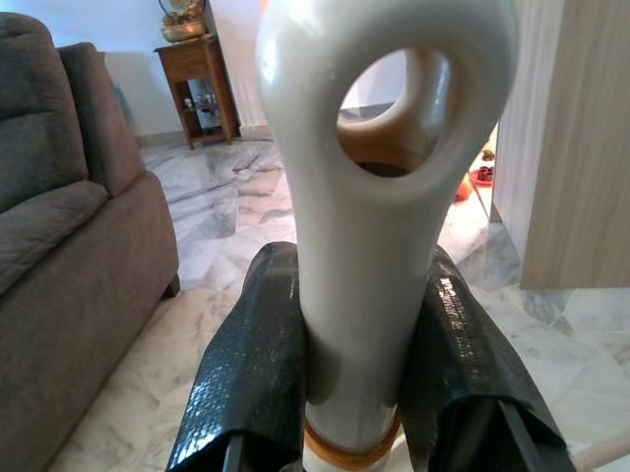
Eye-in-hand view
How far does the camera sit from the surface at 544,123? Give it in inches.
Around 36.7 in

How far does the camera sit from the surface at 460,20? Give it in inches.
Around 2.5 in

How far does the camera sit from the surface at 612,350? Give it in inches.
Around 38.3 in

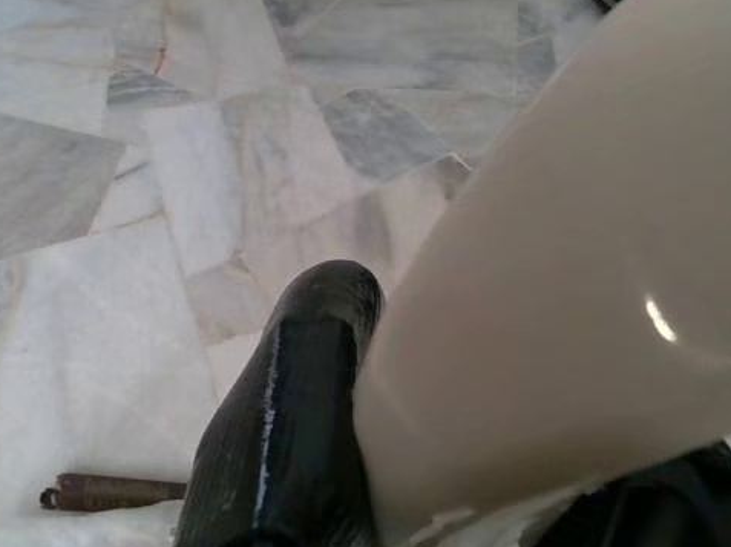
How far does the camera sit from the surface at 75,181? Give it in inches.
Around 37.2 in

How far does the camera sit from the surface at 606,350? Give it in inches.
Around 2.6 in

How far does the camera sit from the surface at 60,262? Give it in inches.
Around 34.1 in

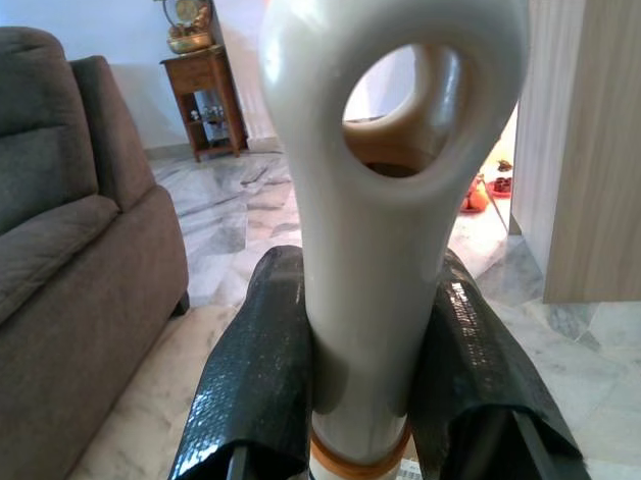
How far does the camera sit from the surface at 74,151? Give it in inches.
Around 38.6 in

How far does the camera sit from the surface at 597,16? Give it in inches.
Around 32.2 in

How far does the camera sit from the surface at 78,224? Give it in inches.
Around 36.8 in

